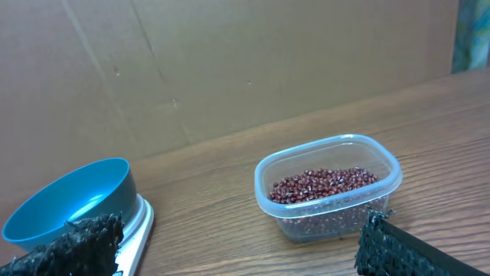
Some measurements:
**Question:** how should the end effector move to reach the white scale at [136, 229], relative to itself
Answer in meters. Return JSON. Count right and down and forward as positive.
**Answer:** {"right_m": -0.156, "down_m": 0.200, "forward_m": 0.198}

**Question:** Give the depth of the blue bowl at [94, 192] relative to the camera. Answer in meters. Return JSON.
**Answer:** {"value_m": 0.428}

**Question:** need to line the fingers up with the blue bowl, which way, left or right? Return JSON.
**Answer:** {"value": "left"}

